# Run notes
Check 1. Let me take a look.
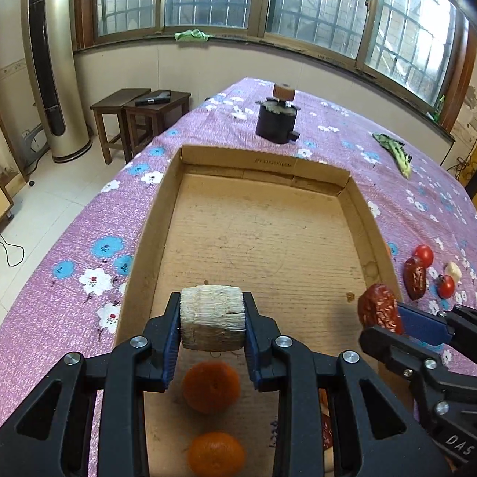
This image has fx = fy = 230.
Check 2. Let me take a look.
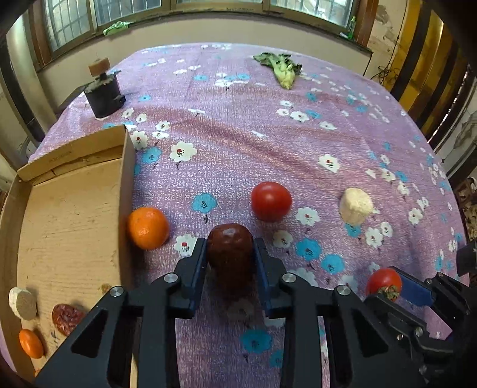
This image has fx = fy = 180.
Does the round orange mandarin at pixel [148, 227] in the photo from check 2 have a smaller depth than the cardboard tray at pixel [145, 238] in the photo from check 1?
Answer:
yes
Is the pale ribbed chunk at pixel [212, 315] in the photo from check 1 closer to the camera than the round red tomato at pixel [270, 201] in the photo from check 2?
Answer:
yes
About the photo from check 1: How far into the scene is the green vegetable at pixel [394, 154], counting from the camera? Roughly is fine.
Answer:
14 inches
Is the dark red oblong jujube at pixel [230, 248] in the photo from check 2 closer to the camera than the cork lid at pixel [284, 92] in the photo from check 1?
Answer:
yes
